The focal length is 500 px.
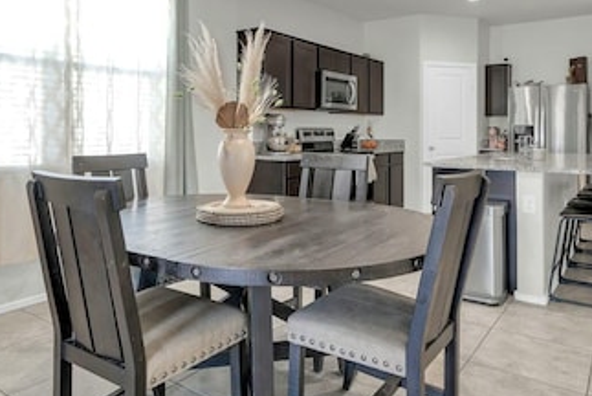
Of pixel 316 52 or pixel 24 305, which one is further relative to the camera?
pixel 316 52

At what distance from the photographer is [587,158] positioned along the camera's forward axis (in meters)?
3.99

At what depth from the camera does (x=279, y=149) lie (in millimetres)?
4864

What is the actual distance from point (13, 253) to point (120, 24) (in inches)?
63.4

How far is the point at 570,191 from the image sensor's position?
15.0 feet

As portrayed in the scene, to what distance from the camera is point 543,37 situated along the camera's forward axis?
21.0 ft

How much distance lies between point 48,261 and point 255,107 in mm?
925

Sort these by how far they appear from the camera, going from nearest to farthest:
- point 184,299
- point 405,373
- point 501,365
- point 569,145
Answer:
point 405,373
point 184,299
point 501,365
point 569,145

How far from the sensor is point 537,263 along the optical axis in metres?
3.13

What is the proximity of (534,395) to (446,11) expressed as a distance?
4.90 meters

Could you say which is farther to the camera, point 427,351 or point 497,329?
point 497,329

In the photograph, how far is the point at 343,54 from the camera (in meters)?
5.49

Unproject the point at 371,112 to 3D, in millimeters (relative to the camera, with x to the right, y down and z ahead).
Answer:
(937, -1087, 6105)

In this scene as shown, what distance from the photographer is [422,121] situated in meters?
6.05

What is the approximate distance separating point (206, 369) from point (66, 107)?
183 cm

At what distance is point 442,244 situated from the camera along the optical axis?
1404 mm

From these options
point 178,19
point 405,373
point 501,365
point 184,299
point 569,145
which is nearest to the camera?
point 405,373

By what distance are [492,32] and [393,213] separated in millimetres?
5709

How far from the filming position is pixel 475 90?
625 cm

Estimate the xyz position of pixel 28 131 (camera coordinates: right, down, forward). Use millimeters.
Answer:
(-1593, -413, 2948)

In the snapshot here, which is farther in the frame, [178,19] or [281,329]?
[178,19]

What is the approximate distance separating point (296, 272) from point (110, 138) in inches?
96.8

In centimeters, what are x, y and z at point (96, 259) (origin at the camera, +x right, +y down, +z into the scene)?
(-53, 15, 135)
